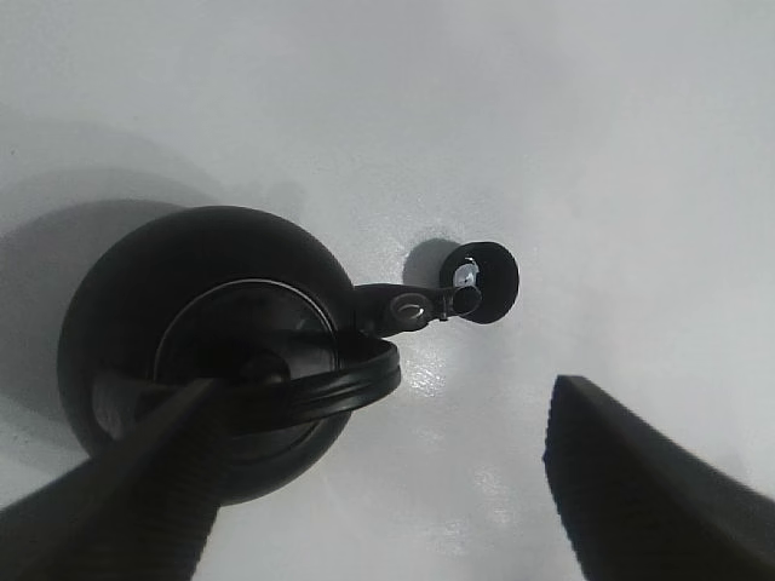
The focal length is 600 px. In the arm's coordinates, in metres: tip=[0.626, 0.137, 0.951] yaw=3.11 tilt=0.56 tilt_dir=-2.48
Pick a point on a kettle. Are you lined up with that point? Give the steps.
Kettle: pixel (207, 351)
Where the gripper would land: (246, 343)
Offset right in the image: about -0.014 m
Offset up in the image: about -0.002 m
Image right, in the arm's axes = (cos(yaw), sin(yaw)) = (cos(3.11), sin(3.11)) = (-1.000, 0.032)
Image up, in the arm's axes = (-sin(yaw), cos(yaw)) = (-0.032, -1.000)
Move = offset right * image right + offset up * image up = -0.014 * (-1.000, 0.032) + (-0.002) * (-0.032, -1.000) = (0.014, 0.002) m
Target = tip + move = (0.626, 0.137) + (0.014, 0.002) = (0.640, 0.139) m
Length of the move = sqrt(0.014^2 + 0.002^2) = 0.014 m
Lined up (within 0.02 m)? 0.014 < 0.02, so yes
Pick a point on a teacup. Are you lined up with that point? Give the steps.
Teacup: pixel (484, 282)
Where the gripper would land: (246, 343)
Offset right in the image: about 0.164 m
Offset up in the image: about 0.018 m
Image right, in the arm's axes = (cos(yaw), sin(yaw)) = (cos(3.11), sin(3.11)) = (-1.000, 0.032)
Image up, in the arm's axes = (-sin(yaw), cos(yaw)) = (-0.032, -1.000)
Move = offset right * image right + offset up * image up = 0.164 * (-1.000, 0.032) + 0.018 * (-0.032, -1.000) = (-0.165, -0.013) m
Target = tip + move = (0.626, 0.137) + (-0.165, -0.013) = (0.461, 0.124) m
Length of the move = sqrt((-0.165)^2 + (-0.013)^2) = 0.166 m
Lined up (within 0.02 m)? 0.166 >= 0.02, so no
